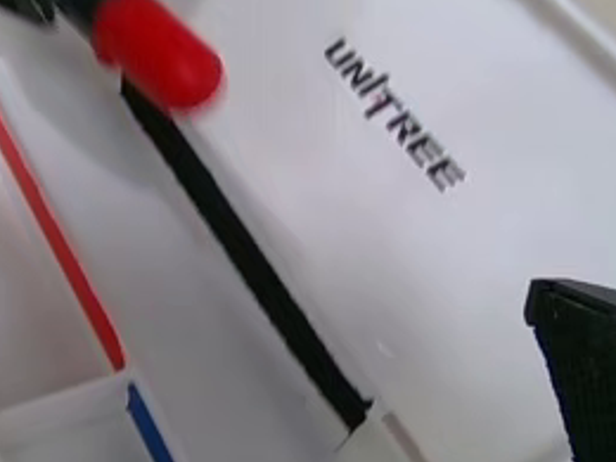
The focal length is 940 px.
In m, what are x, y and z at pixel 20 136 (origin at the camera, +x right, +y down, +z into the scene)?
(-0.084, -0.028, 0.264)

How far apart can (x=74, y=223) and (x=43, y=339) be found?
3.9 centimetres

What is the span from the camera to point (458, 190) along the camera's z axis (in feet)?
0.748

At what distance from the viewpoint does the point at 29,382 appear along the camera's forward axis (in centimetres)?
21.3

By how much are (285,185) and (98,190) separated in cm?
5.3

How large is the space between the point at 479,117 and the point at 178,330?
88 millimetres

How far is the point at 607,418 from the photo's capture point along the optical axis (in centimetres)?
9.3

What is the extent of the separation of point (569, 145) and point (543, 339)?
0.376 ft

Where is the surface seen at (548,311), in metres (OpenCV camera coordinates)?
(0.025, 0.009, 0.107)

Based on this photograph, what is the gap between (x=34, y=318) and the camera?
22.6cm

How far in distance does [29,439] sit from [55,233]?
0.186ft

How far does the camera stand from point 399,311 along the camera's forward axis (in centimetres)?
23.5

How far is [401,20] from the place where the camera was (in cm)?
23.8

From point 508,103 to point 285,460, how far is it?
0.096 m

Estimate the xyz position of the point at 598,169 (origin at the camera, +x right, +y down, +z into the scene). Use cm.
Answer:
(6.0, -1.3, 21.1)

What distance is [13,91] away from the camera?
27.6cm

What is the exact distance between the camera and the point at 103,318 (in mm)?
222

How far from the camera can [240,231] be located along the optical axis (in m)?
0.242
